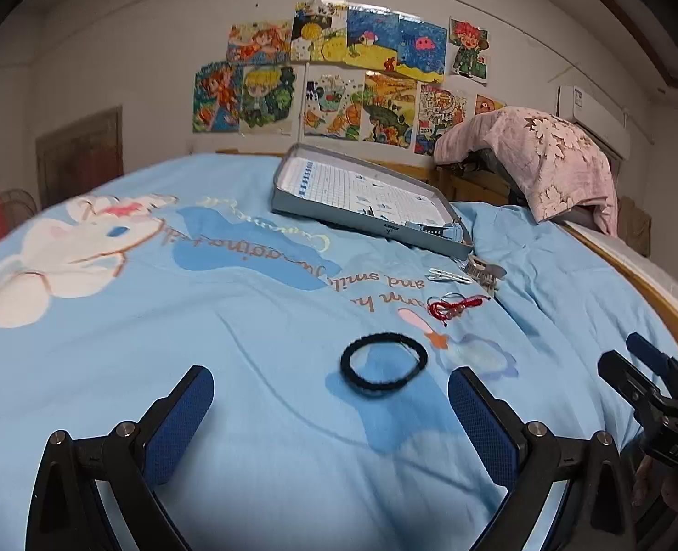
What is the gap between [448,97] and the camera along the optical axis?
114.8 cm

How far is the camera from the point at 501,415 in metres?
0.071

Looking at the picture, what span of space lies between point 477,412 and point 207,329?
0.532 feet

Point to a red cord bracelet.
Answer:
(455, 306)

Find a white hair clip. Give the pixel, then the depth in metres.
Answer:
[449, 275], 0.346 metres

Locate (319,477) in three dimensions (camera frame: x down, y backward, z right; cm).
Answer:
(10.4, -11.9, -0.9)

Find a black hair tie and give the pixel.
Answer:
(384, 359)

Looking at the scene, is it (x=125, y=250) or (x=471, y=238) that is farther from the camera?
(x=471, y=238)

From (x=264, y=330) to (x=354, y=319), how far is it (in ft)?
0.258

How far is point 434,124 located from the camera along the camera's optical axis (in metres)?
1.219

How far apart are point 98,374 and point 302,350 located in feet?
0.448

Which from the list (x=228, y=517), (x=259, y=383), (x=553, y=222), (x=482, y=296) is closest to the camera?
(x=228, y=517)

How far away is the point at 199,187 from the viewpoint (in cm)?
39.2

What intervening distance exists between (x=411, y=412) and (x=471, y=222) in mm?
546

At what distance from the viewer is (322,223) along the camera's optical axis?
0.432m

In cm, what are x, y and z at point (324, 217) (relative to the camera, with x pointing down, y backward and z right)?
(-8.7, -41.9, -2.1)

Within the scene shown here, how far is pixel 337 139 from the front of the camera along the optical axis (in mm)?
1243

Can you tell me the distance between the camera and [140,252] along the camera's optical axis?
207 mm

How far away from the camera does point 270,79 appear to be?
1.070 metres

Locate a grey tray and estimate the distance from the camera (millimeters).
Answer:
(368, 224), 423 millimeters

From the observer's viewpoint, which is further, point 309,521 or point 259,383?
point 259,383
